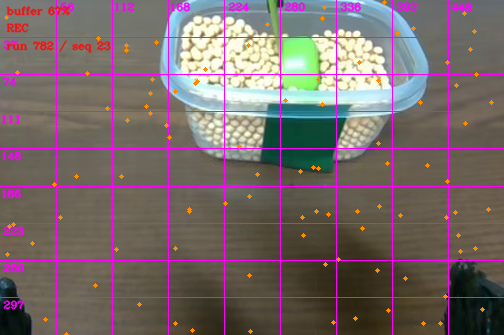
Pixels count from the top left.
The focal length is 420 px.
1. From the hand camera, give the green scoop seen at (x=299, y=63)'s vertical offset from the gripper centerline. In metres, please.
up 0.020 metres
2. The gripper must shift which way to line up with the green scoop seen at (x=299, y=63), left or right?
right
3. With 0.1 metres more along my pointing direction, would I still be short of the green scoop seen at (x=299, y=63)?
yes
